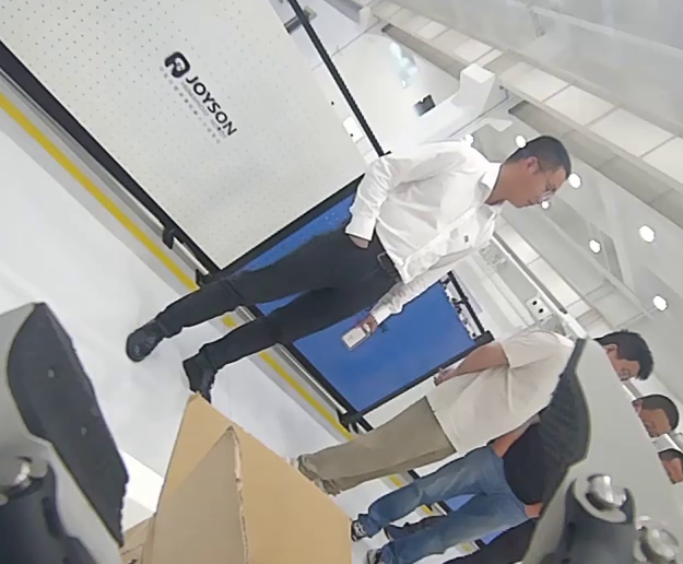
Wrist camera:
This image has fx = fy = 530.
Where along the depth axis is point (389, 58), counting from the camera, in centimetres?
624.9 cm.
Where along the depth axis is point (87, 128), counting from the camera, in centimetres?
233.5 cm.
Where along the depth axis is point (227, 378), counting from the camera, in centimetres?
243.7 cm.
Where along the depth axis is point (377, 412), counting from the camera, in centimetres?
354.6 cm.
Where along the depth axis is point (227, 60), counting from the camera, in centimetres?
229.3 cm.
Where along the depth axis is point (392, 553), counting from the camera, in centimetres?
273.8 cm.
